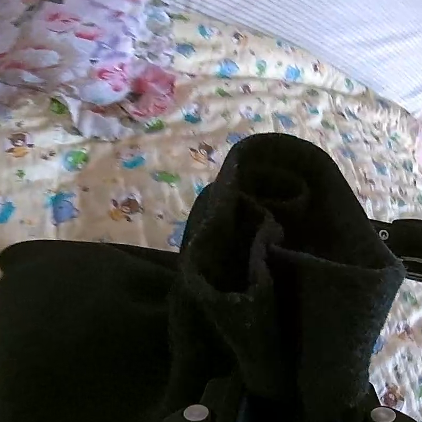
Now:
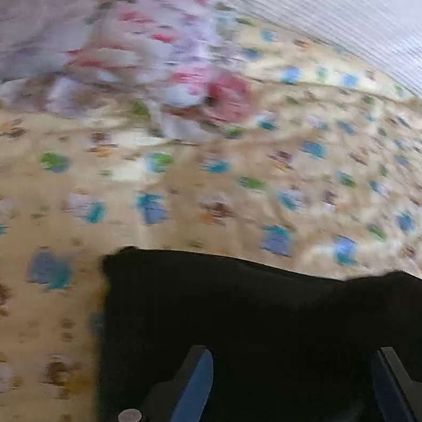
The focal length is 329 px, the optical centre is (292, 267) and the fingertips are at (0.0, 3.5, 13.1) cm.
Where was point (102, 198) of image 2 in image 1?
[14, 198]
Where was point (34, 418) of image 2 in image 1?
out of view
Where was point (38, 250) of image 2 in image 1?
out of view
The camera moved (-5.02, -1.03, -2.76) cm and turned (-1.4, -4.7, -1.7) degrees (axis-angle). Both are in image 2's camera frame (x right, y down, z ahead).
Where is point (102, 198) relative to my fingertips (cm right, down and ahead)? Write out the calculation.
Same point in image 1: (14, 198)
Lens distortion: too large to triangulate
Depth by eye: about 23.1 cm
Right of the camera: about -15.4 cm
Down from the camera: about -5.6 cm
From the fingertips = (right, down, depth) - fingertips = (-15.4, -5.6, 23.1) - (0.0, 3.5, 13.1) = (-15.4, -9.1, 10.0) cm
Would the fingertips close on that exact spot? no
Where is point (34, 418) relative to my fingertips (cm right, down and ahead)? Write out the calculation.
Same point in image 1: out of view, so can't triangulate
Depth by eye: about 14.1 cm
Right of the camera: about -16.1 cm
Down from the camera: about 9.4 cm
From the fingertips = (right, down, depth) - fingertips = (-16.1, 9.4, 14.1) - (0.0, 3.5, 13.1) = (-16.1, 5.9, 1.0) cm
Would the fingertips close on that exact spot? no
